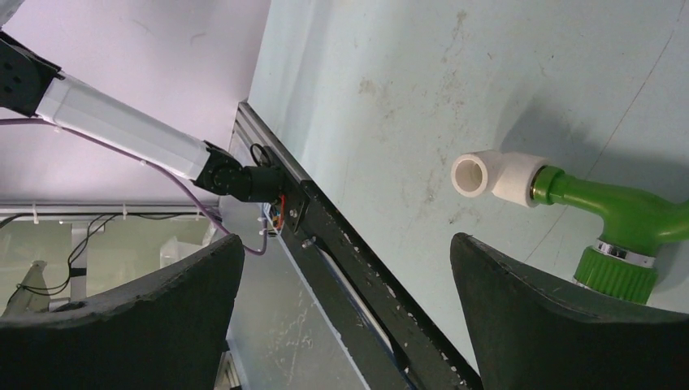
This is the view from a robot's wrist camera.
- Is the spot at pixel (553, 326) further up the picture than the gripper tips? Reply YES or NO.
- NO
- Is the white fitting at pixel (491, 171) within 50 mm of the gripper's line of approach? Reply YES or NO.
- NO
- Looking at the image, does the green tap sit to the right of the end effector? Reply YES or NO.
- YES
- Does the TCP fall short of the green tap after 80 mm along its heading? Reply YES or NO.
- NO
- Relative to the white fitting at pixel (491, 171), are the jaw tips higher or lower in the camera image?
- lower
